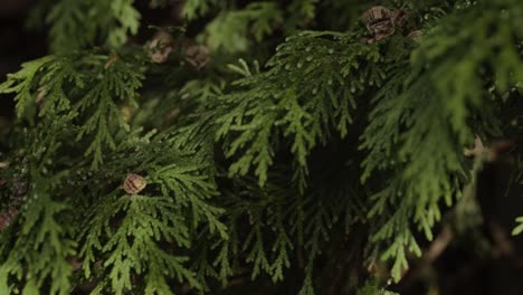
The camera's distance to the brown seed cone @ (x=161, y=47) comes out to 14 inches.
